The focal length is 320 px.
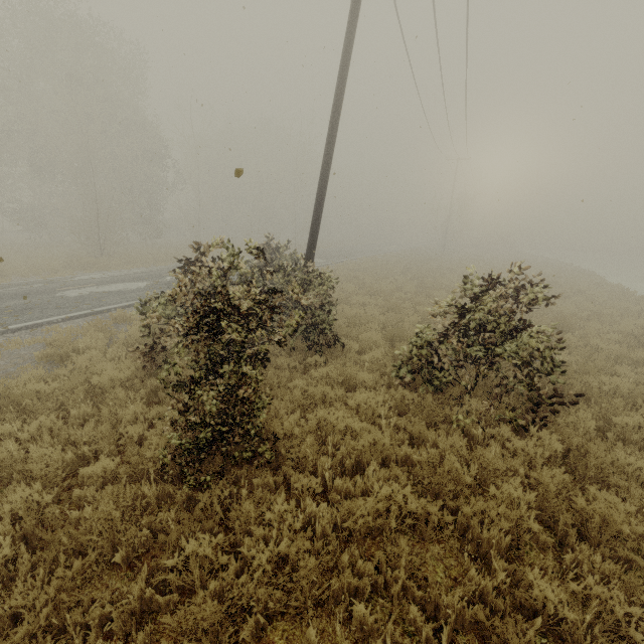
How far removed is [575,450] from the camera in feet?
16.6

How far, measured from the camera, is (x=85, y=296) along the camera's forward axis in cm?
1259

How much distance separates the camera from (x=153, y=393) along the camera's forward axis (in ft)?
21.8

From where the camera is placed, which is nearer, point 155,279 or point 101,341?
point 101,341

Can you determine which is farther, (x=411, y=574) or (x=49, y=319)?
(x=49, y=319)

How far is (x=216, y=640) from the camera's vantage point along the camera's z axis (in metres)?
2.78

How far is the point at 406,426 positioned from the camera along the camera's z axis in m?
5.45

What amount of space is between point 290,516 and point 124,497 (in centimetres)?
212

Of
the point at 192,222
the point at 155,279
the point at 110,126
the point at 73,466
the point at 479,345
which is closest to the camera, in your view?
the point at 73,466

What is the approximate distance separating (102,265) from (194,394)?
20276mm

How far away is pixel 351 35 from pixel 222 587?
10218mm

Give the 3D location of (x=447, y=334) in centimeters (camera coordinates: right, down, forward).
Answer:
(243, 24, 626)

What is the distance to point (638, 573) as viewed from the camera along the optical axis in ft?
9.78

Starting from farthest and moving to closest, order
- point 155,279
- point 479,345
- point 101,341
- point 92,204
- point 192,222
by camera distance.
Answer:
point 192,222 > point 92,204 > point 155,279 > point 101,341 > point 479,345

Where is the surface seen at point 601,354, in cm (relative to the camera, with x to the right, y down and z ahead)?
(774, 91, 892)

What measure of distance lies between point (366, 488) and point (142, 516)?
291cm

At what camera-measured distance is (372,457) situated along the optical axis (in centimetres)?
498

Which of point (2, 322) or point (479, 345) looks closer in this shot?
point (479, 345)

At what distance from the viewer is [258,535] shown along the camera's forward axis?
3574 millimetres

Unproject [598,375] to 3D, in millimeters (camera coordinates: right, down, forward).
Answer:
(6752, 1316, 7871)

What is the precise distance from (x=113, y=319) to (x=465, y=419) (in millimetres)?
10668

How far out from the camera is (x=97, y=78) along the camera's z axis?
22.9 metres
